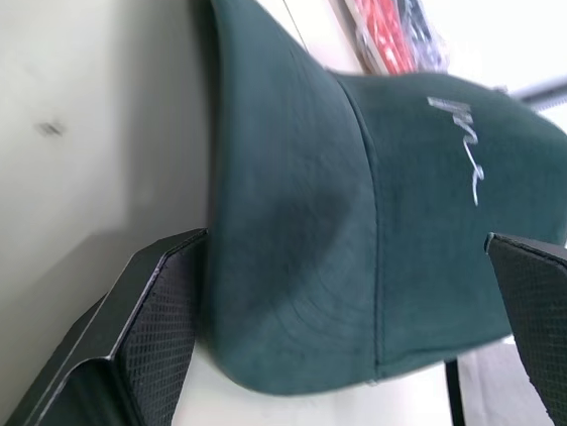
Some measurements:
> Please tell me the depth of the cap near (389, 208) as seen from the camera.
Close to 5.7 inches.
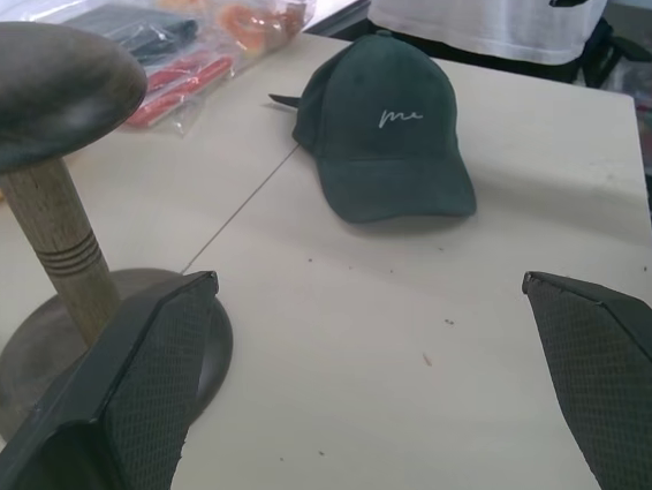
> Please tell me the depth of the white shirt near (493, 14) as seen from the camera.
Close to 29.6 inches.
